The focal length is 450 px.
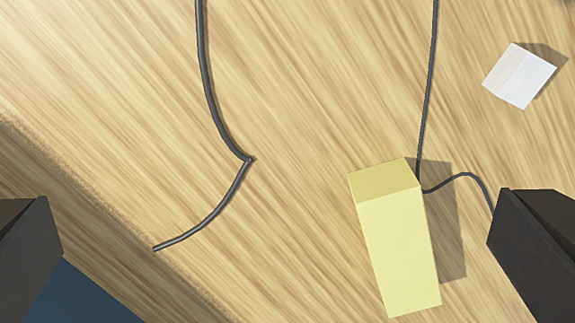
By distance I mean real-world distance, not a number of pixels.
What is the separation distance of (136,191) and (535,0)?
0.386 m

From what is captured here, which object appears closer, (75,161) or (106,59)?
(106,59)

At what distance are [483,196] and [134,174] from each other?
0.346 meters

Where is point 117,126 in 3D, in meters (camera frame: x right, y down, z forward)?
(-0.150, -0.031, 0.395)

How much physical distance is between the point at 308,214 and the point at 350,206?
0.143 feet

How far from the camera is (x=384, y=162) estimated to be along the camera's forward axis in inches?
16.98

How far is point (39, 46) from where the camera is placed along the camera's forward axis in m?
0.357

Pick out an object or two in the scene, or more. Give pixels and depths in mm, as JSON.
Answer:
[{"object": "block", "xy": [518, 76], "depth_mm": 364}]

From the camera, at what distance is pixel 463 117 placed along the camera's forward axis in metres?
0.412

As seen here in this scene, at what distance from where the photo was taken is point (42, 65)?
1.196ft

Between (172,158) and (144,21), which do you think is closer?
(144,21)

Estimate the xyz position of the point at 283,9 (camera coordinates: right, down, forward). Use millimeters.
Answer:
(-3, -120, 355)

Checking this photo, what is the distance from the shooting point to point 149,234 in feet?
1.496

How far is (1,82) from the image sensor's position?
36.9 cm

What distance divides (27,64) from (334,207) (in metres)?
0.301

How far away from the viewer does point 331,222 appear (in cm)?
46.3

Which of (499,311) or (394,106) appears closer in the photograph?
(394,106)

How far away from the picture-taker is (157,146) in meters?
0.408
